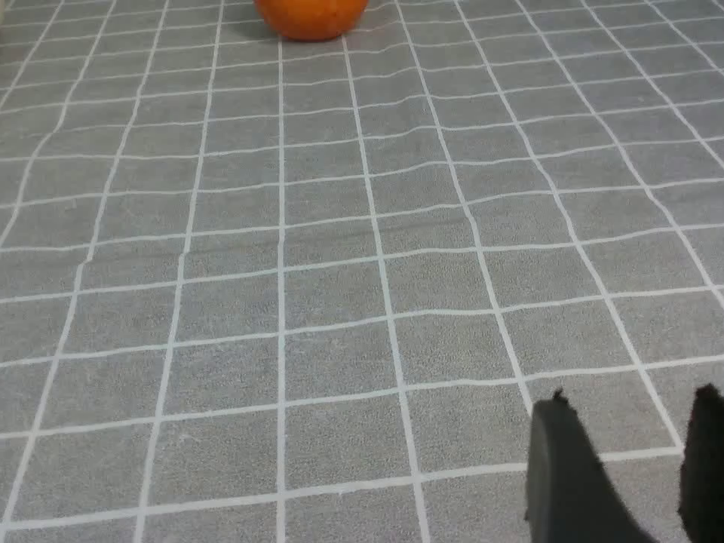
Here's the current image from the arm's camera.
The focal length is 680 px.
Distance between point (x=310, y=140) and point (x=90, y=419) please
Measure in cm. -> My estimate is 21.8 centimeters.
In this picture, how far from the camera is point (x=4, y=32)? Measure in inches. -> Depth: 22.9 inches.
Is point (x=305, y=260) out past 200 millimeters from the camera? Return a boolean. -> True
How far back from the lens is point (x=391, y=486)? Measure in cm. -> Depth: 24.0 centimeters.
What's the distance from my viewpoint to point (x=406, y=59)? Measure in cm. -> 49.2 centimeters, roughly.
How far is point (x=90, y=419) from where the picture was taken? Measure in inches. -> The camera is 10.7 inches from point (x=90, y=419).
